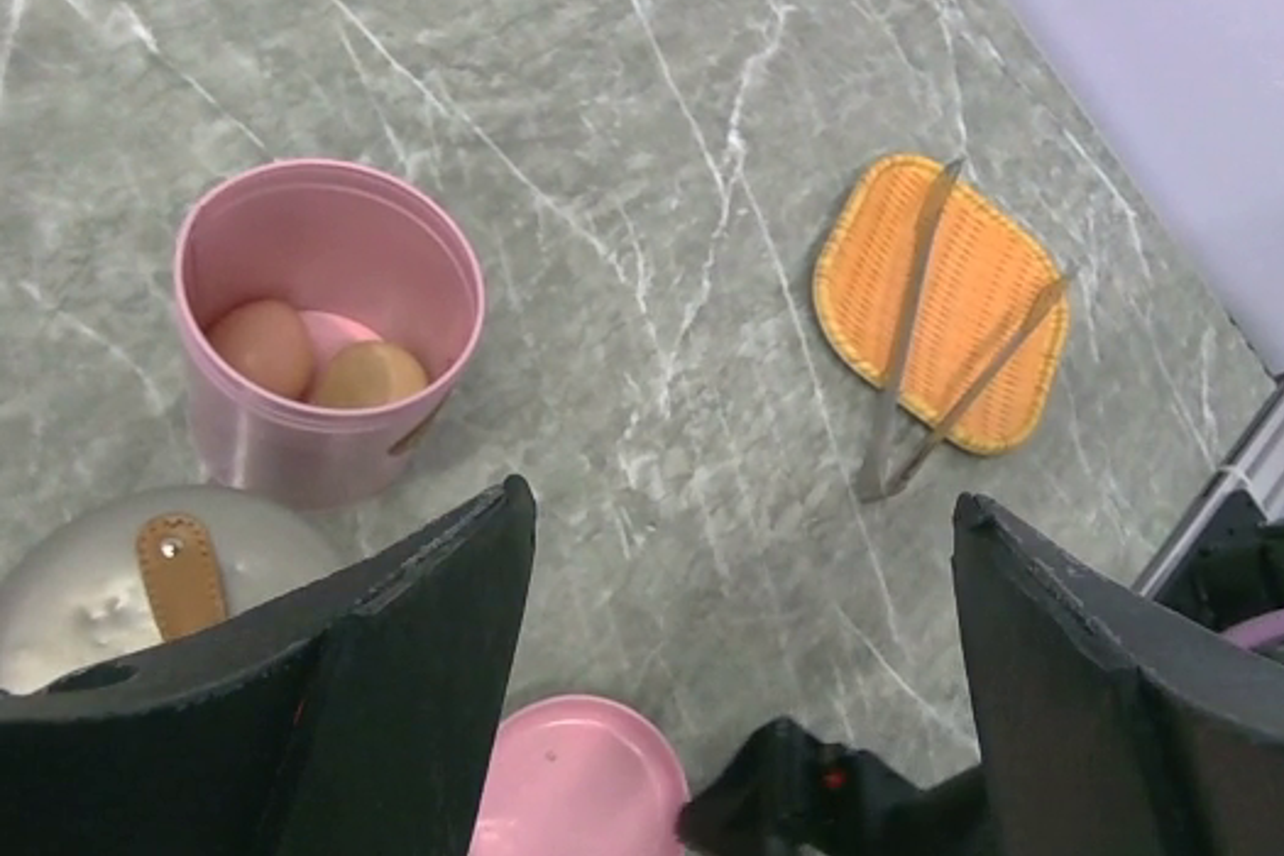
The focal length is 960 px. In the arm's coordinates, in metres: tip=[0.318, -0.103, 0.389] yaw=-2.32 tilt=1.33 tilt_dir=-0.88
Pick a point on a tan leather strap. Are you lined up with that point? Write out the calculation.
Tan leather strap: pixel (182, 575)
Going straight down, the gripper lands at: (406, 711)
Gap right in the image ≈ -0.091 m
Gap up in the image ≈ 0.020 m
Image right, in the arm's axes = (cos(yaw), sin(yaw)) = (cos(-2.32), sin(-2.32)) = (-0.681, -0.732)
Image up, in the arm's axes = (-sin(yaw), cos(yaw)) = (0.732, -0.681)
Move = gap right × image right + gap up × image up = -0.091 × (-0.681, -0.732) + 0.020 × (0.732, -0.681) = (0.077, 0.053) m
Goal = tip + move = (0.318, -0.103) + (0.077, 0.053) = (0.395, -0.050) m
Length of the move = √(0.077² + 0.053²) = 0.093 m
Lined up (within 0.02 m)? 0.093 ≥ 0.02, so no
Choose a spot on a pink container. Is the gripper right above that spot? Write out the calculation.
Pink container: pixel (319, 233)
Going straight down, the gripper lands at: (406, 711)
Gap right in the image ≈ -0.078 m
Gap up in the image ≈ 0.181 m
Image right, in the arm's axes = (cos(yaw), sin(yaw)) = (cos(-2.32), sin(-2.32)) = (-0.681, -0.732)
Image up, in the arm's axes = (-sin(yaw), cos(yaw)) = (0.732, -0.681)
Move = gap right × image right + gap up × image up = -0.078 × (-0.681, -0.732) + 0.181 × (0.732, -0.681) = (0.186, -0.066) m
Goal = tip + move = (0.318, -0.103) + (0.186, -0.066) = (0.504, -0.169) m
Length of the move = √(0.186² + (-0.066)²) = 0.197 m
Lined up (within 0.02 m)? 0.197 ≥ 0.02, so no
